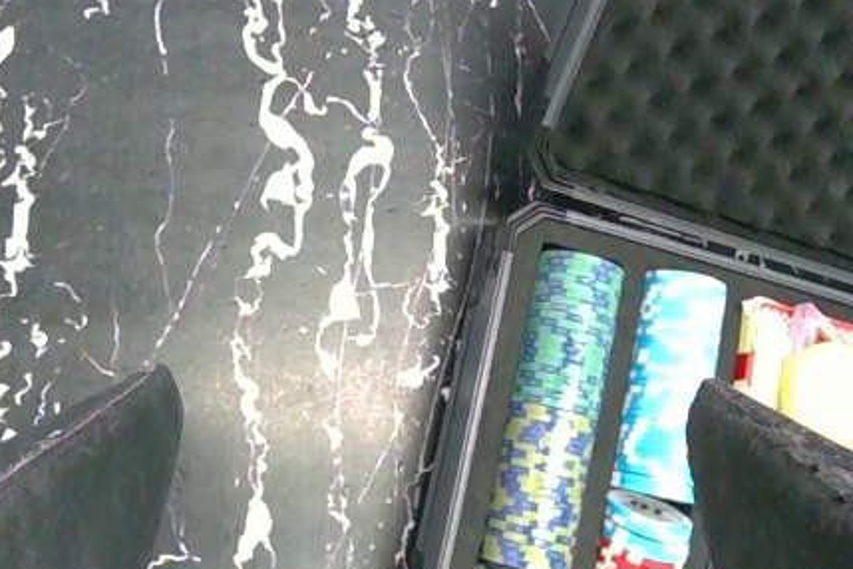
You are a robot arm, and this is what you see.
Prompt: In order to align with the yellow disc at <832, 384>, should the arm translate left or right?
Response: right

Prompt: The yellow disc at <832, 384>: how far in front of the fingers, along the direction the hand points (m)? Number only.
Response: 0.13

